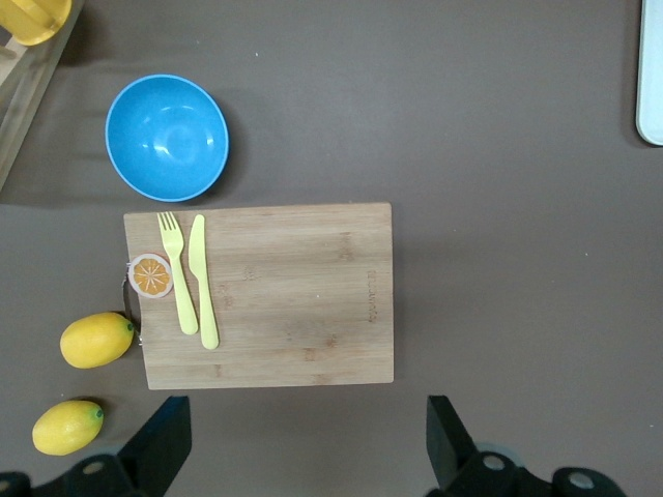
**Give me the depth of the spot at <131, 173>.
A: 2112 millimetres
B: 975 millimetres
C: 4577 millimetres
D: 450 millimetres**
D

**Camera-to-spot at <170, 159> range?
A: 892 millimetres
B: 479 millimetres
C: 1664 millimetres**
B

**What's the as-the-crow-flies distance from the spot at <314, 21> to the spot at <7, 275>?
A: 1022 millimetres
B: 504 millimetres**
B

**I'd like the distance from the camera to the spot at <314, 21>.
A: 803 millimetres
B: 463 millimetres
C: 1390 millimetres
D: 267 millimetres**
B

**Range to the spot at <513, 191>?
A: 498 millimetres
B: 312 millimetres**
A

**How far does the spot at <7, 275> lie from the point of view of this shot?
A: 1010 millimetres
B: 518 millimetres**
B

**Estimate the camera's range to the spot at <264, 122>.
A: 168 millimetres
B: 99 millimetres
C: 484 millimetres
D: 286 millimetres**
C

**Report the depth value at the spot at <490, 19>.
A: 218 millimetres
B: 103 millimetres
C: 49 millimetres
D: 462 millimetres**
D

